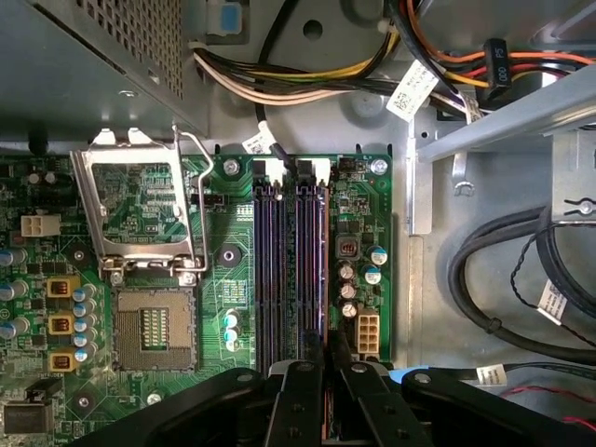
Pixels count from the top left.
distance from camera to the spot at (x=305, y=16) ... 18.6 centimetres
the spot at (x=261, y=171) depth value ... 16.2 centimetres
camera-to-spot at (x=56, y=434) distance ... 18.7 centimetres
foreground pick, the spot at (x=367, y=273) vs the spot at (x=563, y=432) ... the spot at (x=563, y=432)
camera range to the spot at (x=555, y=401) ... 19.8 centimetres
